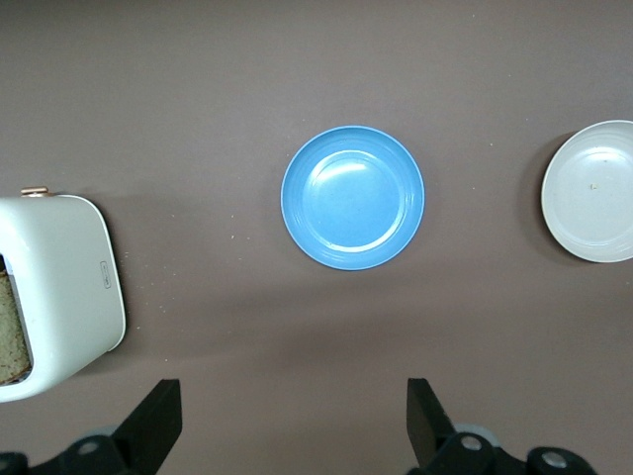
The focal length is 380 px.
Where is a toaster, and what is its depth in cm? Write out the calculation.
Pixel: (55, 247)
Opposite edges: (62, 195), (62, 379)
Size in pixels = 379 - 195 = 184 px
Actual size ≈ 22.8 cm
Distance = focal length × actual size / size in pixels = 380 × 22.8 / 184 = 47.1 cm
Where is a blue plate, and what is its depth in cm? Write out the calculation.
Pixel: (352, 187)
Opposite edges: (352, 126), (352, 269)
Size in pixels = 269 - 126 = 143 px
Actual size ≈ 19.9 cm
Distance = focal length × actual size / size in pixels = 380 × 19.9 / 143 = 52.9 cm
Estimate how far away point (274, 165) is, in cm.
54.6
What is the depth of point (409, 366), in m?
0.580
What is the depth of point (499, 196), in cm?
55.4
